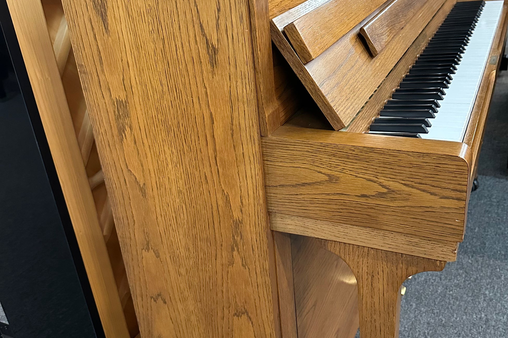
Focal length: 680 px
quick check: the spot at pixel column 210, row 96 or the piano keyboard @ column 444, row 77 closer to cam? spot at pixel column 210, row 96
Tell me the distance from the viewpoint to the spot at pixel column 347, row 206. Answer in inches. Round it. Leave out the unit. 66
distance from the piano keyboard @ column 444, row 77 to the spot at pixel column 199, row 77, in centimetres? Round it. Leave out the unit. 80
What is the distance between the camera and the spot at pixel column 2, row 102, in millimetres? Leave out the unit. 2010
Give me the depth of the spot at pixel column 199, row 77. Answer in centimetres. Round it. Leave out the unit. 168
